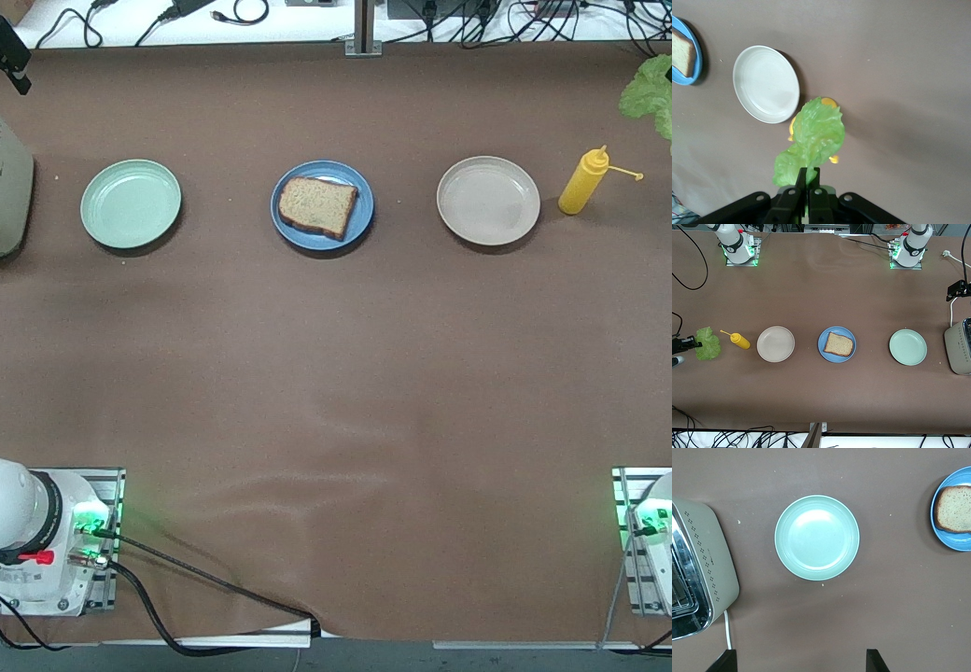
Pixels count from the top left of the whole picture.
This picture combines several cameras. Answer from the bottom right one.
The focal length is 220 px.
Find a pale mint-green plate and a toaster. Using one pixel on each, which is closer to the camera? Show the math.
Pale mint-green plate: at (817, 537), depth ≈ 53.0 cm
Toaster: at (718, 563), depth ≈ 43.7 cm
Depths: 43.7 < 53.0
Closer to the camera: toaster
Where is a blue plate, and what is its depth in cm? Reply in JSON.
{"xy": [966, 543], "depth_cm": 54.2}
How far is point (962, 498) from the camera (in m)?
0.505
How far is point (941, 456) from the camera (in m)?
0.514
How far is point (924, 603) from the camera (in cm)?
58.1
